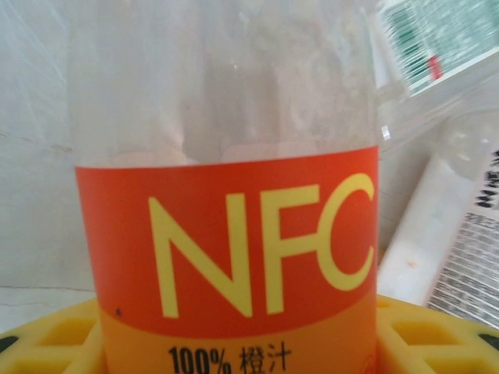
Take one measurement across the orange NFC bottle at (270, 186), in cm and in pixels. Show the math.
Actual size ≈ 5.5 cm
Edge pixels: (79, 186), (376, 186)
Apparent size = 376 − 79 = 297 px
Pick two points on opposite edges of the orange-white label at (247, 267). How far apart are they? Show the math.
Actual size ≈ 5.2 cm
Edge pixels: (95, 278), (375, 259)
Apparent size = √((375 − 95)² + (278 − 259)²) = 281 px
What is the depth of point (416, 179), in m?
0.156
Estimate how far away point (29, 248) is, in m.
0.101
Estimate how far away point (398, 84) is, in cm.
7.6
